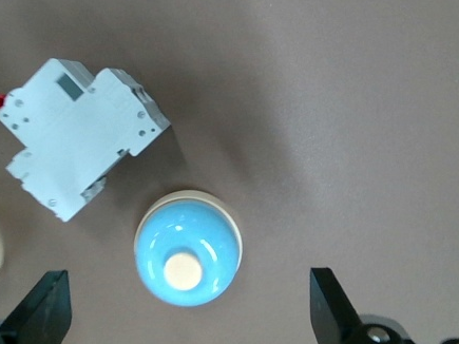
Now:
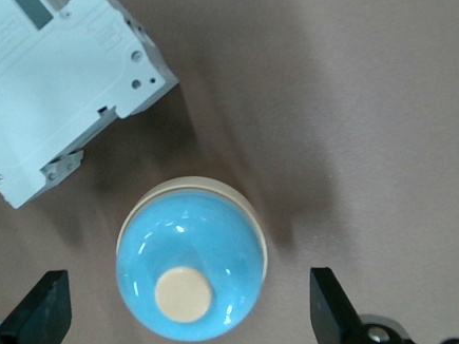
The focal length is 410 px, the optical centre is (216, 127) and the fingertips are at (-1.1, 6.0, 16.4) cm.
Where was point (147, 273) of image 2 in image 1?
[158, 260]
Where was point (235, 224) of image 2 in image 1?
[217, 222]
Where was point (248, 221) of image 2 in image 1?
[225, 219]
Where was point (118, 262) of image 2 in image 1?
[137, 254]
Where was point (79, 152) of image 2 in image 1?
[103, 179]
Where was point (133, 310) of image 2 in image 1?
[149, 287]
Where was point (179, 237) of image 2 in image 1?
[178, 234]
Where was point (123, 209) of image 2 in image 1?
[137, 217]
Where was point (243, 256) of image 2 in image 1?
[223, 244]
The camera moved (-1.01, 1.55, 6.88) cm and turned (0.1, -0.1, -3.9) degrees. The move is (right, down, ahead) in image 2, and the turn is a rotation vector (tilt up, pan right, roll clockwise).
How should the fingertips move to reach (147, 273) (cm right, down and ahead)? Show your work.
In image 1: (158, 260)
Lens distortion: small, but the point shifts too little to triangulate reliably
Depth ≈ 14.7 cm
Right of the camera = (x - centre x) * depth / focal length = (147 - 216) * 14.7 / 410 = -2.5 cm
Down from the camera = (y - centre y) * depth / focal length = (273 - 127) * 14.7 / 410 = 5.2 cm
Offset = (right, down, depth) - fingertips = (-2.5, 5.2, 14.7) - (-1.1, 6.0, 16.4) = (-1.4, -0.8, -1.7) cm
Between the fingers? yes
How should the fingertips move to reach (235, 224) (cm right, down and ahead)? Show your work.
In image 1: (217, 222)
Lens distortion: small
Without the rotation = (217, 222) rotated by (-0.1, 0.1, 3.9) degrees = (211, 223)
Parallax in x = 211 - 235 = -24 px
Pixels from centre = 211 - 216 = -5 px
Depth = (focal length * move right - pixels from centre * move ahead) / parallax = (410 * (-1.01) - (-5) * 6.88) / (-24) = (-414.1 - (-34.4)) / (-24) = -379.7 / (-24) = 15.8 cm
Right of the camera = (x - centre x) * depth / focal length = (235 - 216) * 15.8 / 410 = 0.7 cm
Down from the camera = (y - centre y) * depth / focal length = (224 - 127) * 15.8 / 410 = 3.7 cm
Offset = (right, down, depth) - fingertips = (0.7, 3.7, 15.8) - (-1.1, 6.0, 16.4) = (1.8, -2.3, -0.6) cm
Between the fingers? no
